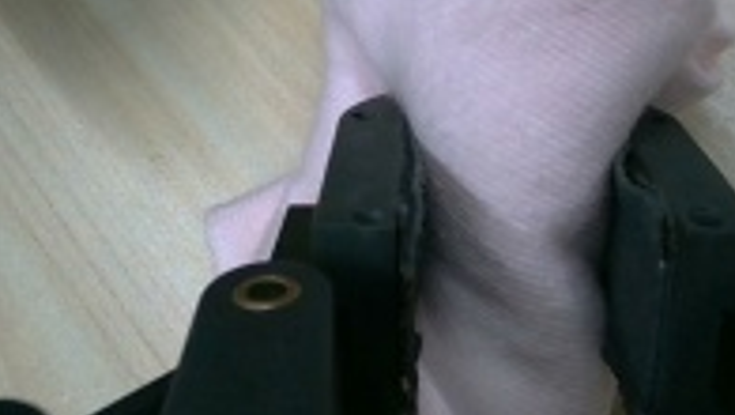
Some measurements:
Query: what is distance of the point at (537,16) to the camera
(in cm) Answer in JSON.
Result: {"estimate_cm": 8.0}
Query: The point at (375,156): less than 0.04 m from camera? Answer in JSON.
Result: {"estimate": false}
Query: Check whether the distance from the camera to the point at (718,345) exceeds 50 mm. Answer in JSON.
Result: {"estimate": true}
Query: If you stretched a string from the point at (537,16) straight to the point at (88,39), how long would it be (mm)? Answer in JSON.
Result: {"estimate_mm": 111}
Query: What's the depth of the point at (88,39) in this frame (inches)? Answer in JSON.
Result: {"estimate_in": 6.4}
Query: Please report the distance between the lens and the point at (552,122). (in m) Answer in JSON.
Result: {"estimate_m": 0.081}
